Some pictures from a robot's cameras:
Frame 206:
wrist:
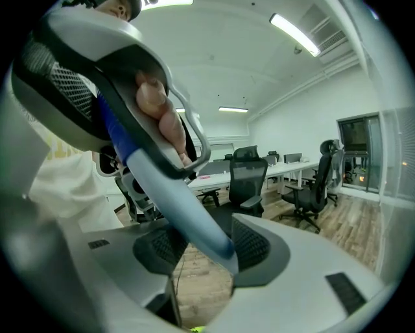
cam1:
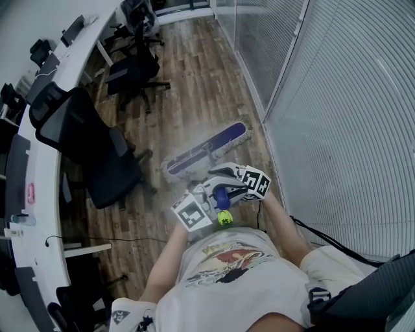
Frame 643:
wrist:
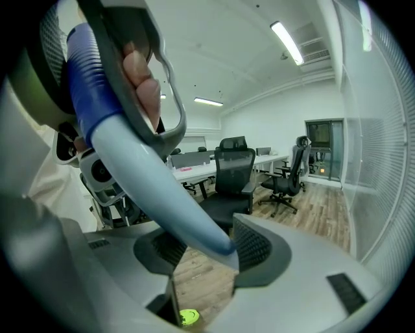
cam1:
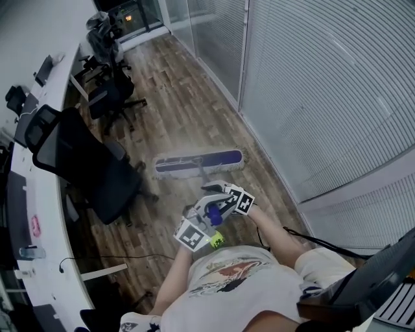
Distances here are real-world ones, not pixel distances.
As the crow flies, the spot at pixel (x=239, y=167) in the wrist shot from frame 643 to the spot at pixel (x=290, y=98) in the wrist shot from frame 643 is 3.32 meters.
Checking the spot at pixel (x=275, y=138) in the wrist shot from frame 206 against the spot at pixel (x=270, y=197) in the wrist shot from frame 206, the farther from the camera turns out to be the spot at pixel (x=275, y=138) in the wrist shot from frame 206.
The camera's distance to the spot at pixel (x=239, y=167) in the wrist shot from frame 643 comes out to 1.23 meters.
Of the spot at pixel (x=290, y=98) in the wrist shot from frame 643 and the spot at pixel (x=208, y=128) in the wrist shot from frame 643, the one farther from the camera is the spot at pixel (x=208, y=128) in the wrist shot from frame 643.
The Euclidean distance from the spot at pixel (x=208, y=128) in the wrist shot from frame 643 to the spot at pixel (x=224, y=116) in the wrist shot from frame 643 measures 1.12 meters.
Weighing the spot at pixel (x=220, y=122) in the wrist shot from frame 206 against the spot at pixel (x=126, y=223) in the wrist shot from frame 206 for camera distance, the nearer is the spot at pixel (x=126, y=223) in the wrist shot from frame 206.
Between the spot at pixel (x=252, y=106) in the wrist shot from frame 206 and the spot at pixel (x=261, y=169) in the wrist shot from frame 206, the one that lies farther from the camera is the spot at pixel (x=252, y=106) in the wrist shot from frame 206.
